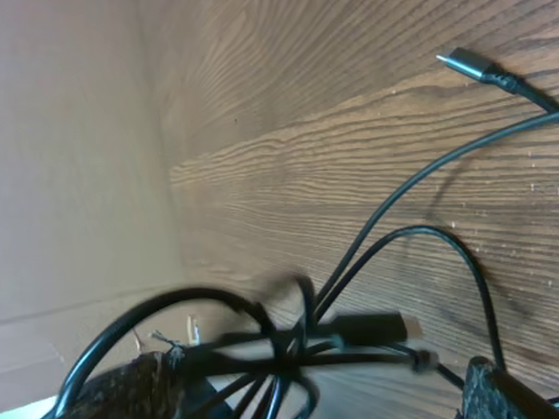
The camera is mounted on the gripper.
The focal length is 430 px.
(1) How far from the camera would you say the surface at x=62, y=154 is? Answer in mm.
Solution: It's 795 millimetres away.
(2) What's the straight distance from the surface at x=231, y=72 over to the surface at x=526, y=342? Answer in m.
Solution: About 0.401 metres apart.
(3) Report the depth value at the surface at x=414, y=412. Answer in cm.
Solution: I'd estimate 29.1 centimetres.
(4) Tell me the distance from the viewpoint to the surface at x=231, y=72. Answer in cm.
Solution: It's about 49.0 centimetres away.
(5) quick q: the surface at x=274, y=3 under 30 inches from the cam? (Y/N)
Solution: Y
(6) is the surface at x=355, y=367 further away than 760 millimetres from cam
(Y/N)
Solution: N
